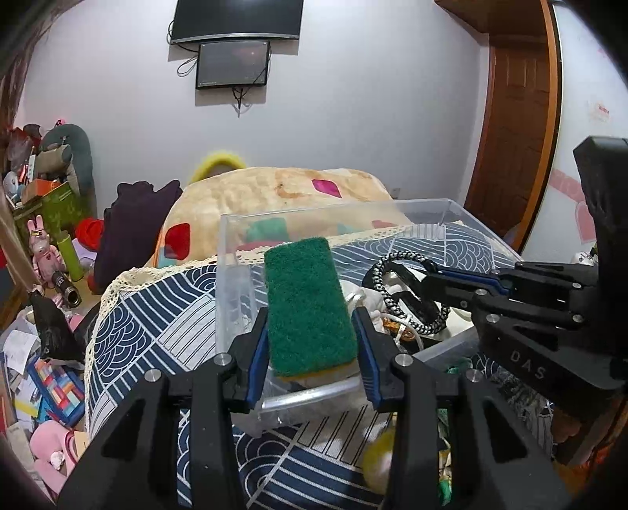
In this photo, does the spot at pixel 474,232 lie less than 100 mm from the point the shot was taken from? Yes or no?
No.
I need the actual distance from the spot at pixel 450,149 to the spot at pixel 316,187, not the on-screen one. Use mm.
1743 mm.
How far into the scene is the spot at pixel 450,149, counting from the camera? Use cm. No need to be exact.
174 cm.
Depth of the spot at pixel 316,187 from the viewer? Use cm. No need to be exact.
71 cm.
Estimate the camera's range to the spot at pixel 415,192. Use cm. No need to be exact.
189 cm.
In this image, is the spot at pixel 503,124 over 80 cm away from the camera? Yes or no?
Yes.
